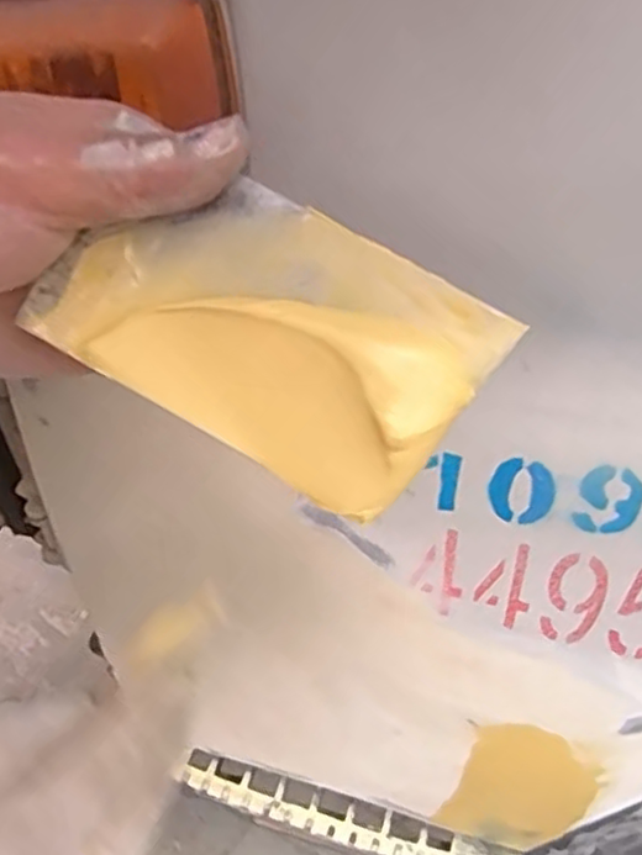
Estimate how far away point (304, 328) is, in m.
0.23
